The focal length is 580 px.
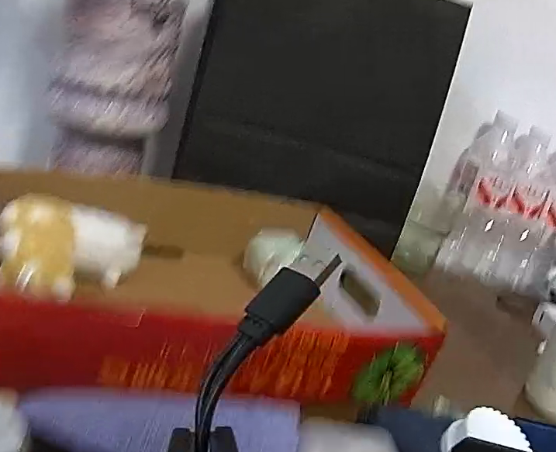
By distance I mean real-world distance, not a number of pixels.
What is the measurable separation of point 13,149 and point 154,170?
0.177 meters

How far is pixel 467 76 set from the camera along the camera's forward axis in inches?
27.57

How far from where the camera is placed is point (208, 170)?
58.5 cm

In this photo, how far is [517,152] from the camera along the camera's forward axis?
2.379 feet

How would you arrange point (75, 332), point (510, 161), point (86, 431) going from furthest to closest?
1. point (510, 161)
2. point (75, 332)
3. point (86, 431)

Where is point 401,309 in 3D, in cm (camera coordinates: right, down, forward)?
(9.6, 6.3, 44.0)

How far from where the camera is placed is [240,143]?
0.582 meters

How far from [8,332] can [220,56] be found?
361mm

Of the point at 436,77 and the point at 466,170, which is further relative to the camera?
the point at 466,170

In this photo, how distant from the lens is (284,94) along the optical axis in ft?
1.884

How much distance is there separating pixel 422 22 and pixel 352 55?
8.2 cm

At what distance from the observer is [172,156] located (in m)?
0.694

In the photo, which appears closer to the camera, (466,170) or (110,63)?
(110,63)

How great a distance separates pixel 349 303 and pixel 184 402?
0.796 feet

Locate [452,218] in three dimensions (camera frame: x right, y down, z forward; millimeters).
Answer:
(226, -14, 727)

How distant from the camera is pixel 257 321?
0.130m

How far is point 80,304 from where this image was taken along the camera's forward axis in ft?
0.938

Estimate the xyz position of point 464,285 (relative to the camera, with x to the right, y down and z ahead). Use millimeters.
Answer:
(241, 72, 719)

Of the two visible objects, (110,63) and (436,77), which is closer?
(110,63)

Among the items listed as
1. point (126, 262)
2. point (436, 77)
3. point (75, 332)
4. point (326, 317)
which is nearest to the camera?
point (75, 332)

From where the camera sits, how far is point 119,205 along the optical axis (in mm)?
505

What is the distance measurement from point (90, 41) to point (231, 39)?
13.5cm

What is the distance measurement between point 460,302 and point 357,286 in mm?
225
